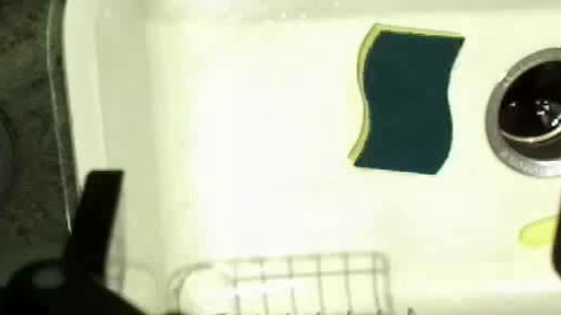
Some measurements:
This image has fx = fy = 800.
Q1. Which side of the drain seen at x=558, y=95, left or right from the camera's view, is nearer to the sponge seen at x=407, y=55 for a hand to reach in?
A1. left

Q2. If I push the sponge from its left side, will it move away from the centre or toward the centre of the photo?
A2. away from the centre

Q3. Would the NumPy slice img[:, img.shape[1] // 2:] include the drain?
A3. yes

